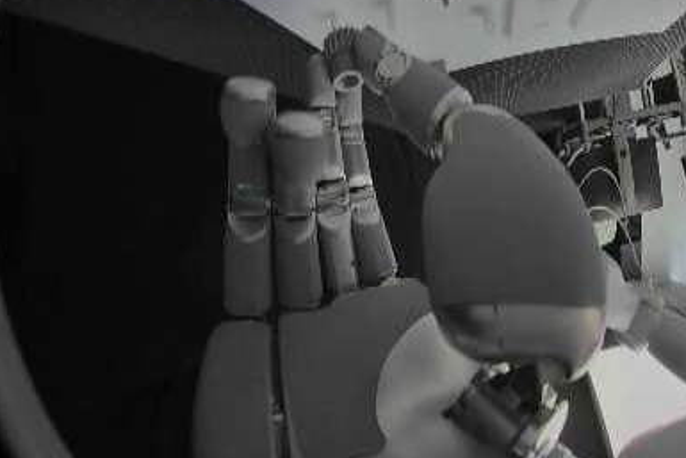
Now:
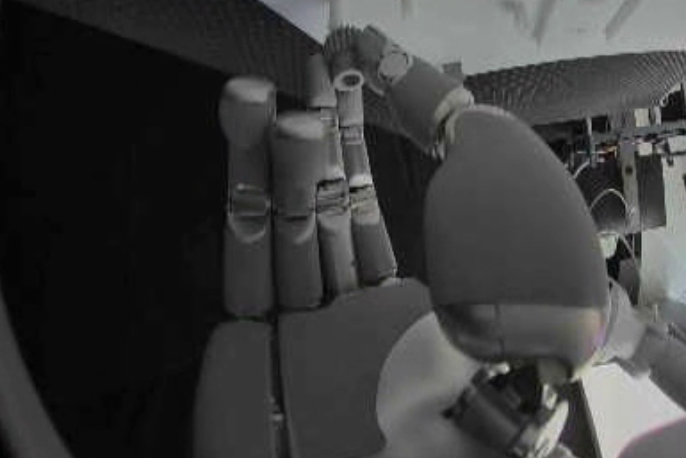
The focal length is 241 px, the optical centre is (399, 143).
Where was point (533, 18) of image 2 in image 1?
[501, 18]
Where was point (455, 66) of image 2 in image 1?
[439, 64]
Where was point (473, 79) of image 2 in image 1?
[458, 73]
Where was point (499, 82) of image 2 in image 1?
[484, 74]
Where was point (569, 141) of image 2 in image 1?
[563, 130]
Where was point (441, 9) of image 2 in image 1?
[421, 19]
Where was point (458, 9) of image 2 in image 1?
[435, 18]
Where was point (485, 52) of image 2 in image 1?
[464, 50]
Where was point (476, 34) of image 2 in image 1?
[454, 36]
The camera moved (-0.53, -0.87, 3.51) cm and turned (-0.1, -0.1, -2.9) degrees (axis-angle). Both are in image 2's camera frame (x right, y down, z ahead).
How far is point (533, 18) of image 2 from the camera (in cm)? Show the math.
In image 1: (501, 18)
Lens distortion: too large to triangulate
Estimated depth ≈ 14.9 cm
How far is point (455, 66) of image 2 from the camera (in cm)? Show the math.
In image 1: (439, 64)
Lens distortion: too large to triangulate
Estimated depth ≈ 21.7 cm
